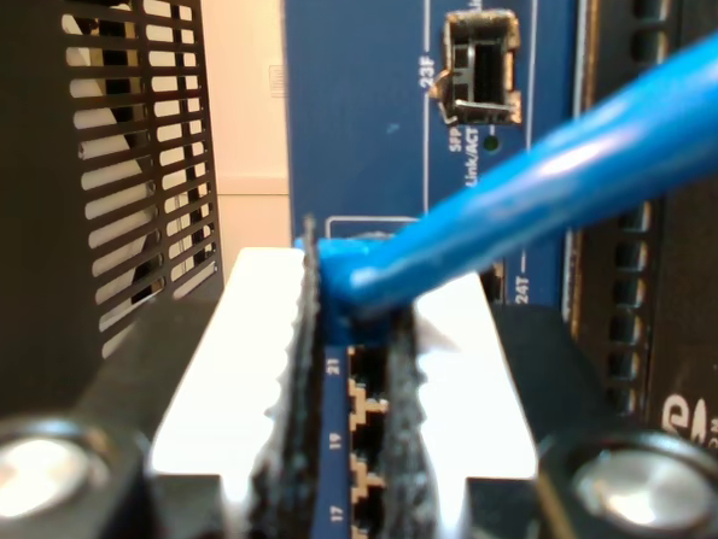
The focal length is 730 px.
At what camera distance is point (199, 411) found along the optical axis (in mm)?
73

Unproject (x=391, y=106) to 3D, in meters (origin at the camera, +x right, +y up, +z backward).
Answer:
(0.005, 0.026, -0.117)

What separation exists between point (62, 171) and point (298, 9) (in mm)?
261

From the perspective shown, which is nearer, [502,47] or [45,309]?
[502,47]

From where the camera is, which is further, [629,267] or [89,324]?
[89,324]

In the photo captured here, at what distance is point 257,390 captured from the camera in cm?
7.6

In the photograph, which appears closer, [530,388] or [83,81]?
[530,388]

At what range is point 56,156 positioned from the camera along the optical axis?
339mm

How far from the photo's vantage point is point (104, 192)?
38.0 centimetres

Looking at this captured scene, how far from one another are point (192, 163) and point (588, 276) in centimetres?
41.8

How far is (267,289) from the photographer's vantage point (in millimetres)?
97

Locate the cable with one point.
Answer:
(549, 186)

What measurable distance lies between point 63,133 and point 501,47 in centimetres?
28.1

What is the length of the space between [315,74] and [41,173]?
0.250 metres

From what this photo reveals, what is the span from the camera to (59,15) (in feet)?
1.105

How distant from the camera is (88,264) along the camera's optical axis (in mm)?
369

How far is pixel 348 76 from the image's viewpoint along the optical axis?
0.383 feet

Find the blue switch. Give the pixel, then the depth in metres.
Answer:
[369, 106], 0.117 metres

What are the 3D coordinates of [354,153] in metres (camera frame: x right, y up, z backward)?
(-0.001, 0.019, -0.119)
